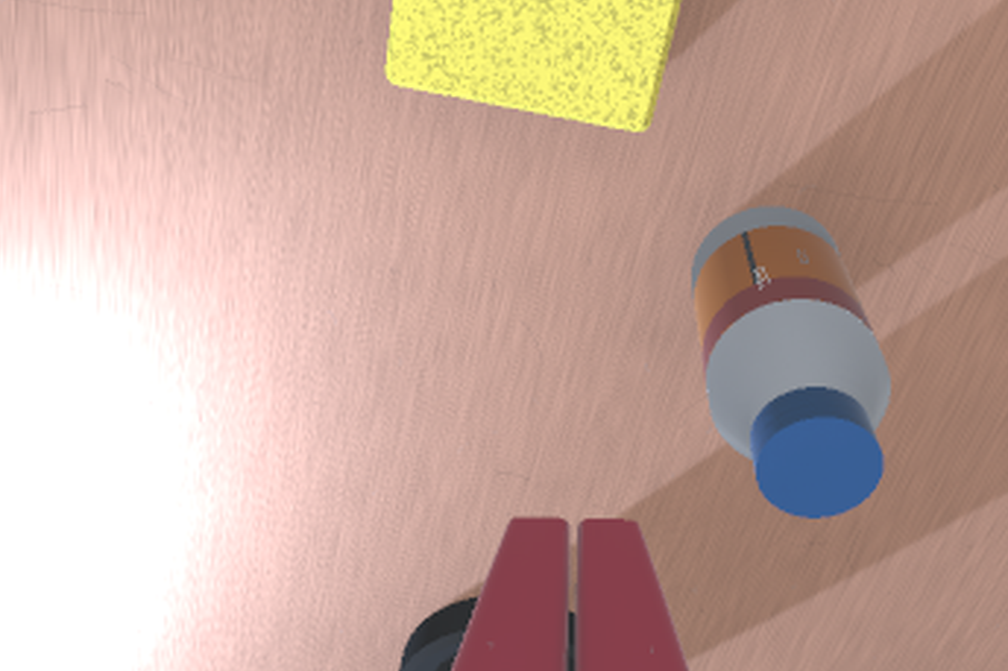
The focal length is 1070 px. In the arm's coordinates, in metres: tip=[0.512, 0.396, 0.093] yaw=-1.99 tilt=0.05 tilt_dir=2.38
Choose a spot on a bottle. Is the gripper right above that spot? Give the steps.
Bottle: pixel (789, 358)
Where the gripper would land: (593, 83)
Offset right in the image ≈ 0.050 m
Offset up in the image ≈ -0.055 m
Image right, in the arm's axes = (cos(yaw), sin(yaw)) = (cos(-1.99), sin(-1.99)) = (-0.407, -0.913)
Image up, in the arm's axes = (-sin(yaw), cos(yaw)) = (0.913, -0.407)
Move = offset right · image right + offset up · image up = 0.050 · (-0.407, -0.913) + (-0.055) · (0.913, -0.407) = (-0.071, -0.023) m
New position = tip + move = (0.512, 0.396) + (-0.071, -0.023) = (0.441, 0.373) m
Distance to move = √((-0.071)² + (-0.023)²) = 0.075 m
Lined up (within 0.02 m)? 0.075 ≥ 0.02, so no
